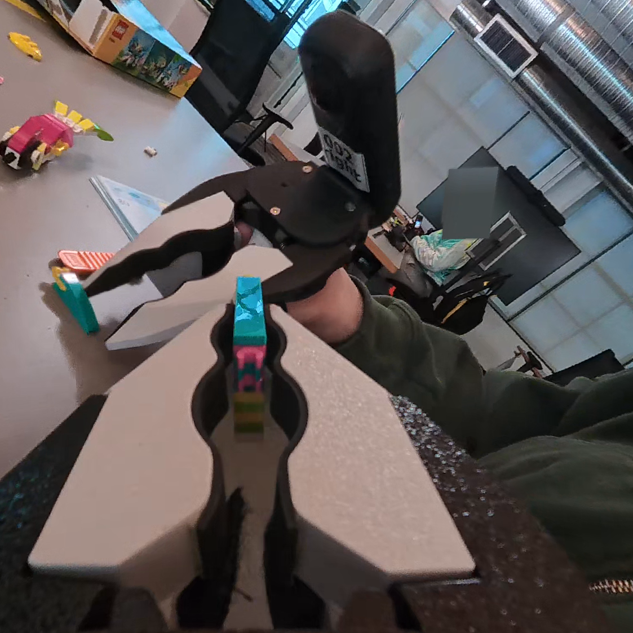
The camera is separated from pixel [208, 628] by 156 mm.
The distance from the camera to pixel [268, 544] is 210 mm.
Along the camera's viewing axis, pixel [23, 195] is 253 mm out.
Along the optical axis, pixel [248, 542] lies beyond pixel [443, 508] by 129 mm.
